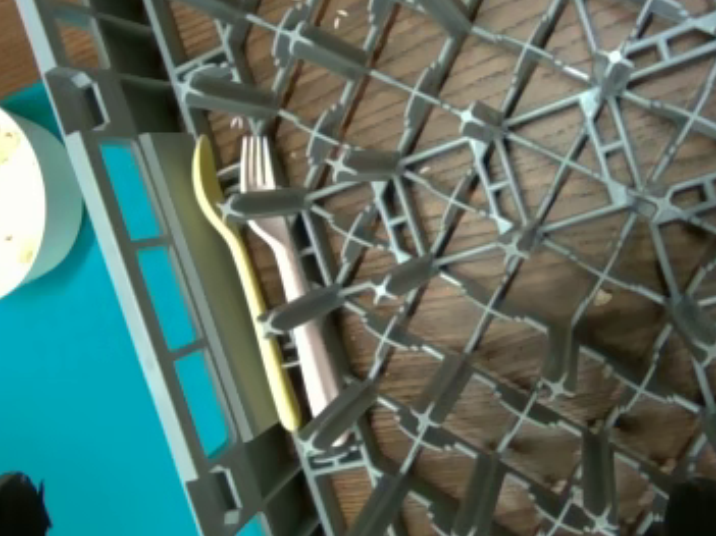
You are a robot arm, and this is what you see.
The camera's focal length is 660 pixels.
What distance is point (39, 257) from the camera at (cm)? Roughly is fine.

37 cm.

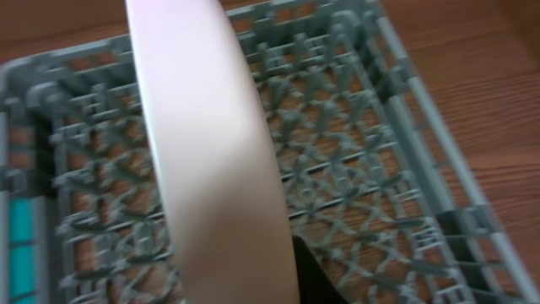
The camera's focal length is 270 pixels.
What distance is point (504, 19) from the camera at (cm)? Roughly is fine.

48 cm.

